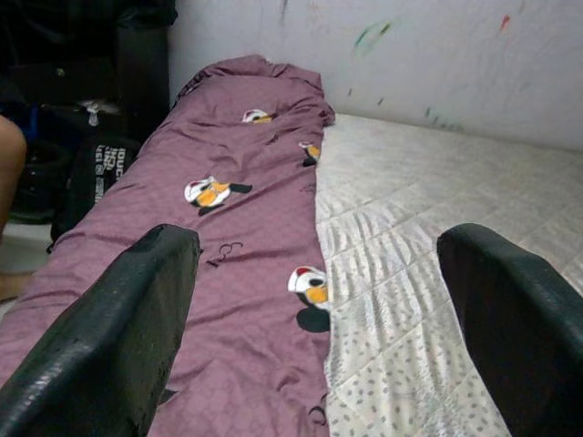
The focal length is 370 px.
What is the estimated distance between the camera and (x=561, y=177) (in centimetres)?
116.4

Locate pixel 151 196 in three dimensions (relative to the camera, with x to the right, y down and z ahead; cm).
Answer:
(-27.5, -3.7, 72.7)

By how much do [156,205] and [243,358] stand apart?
0.380 m

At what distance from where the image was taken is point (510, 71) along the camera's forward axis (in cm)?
129.1

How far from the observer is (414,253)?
0.715 meters

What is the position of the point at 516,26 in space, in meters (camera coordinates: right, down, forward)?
(0.735, -0.618, 1.222)

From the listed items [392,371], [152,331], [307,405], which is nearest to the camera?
[152,331]

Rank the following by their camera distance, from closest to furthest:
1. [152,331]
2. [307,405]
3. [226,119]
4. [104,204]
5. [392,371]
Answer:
[152,331] → [307,405] → [392,371] → [104,204] → [226,119]

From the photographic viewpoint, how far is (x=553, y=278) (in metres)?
0.069

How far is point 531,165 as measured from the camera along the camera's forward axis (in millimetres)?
1218

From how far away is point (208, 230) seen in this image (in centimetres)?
65.1

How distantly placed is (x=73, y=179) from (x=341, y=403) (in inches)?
40.47

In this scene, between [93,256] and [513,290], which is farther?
[93,256]

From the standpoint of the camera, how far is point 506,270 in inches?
2.89

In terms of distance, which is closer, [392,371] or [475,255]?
[475,255]

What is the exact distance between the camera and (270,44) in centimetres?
127.7

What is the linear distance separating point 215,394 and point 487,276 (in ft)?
1.247

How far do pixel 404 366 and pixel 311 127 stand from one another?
0.759 metres

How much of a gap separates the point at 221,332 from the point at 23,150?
64.1 centimetres

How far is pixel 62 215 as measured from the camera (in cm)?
111.1

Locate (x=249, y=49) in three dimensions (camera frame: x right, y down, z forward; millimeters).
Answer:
(-149, -574, 1288)

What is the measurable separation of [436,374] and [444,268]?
46.6cm

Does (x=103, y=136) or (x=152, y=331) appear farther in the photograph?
(x=103, y=136)
